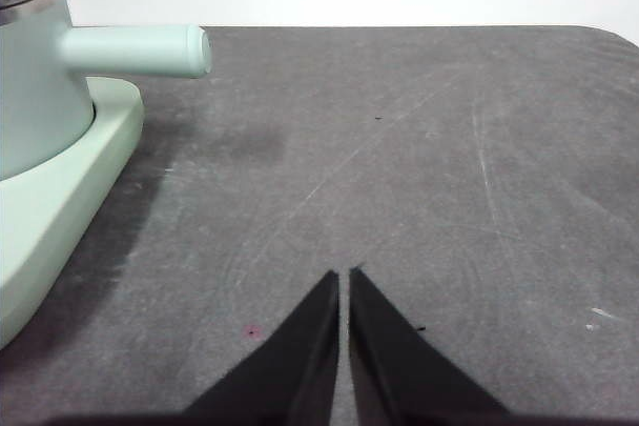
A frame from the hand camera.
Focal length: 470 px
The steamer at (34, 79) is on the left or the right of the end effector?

Left.

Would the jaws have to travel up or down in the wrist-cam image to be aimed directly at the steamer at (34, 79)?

Up.

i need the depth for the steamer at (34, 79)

10.3 inches.

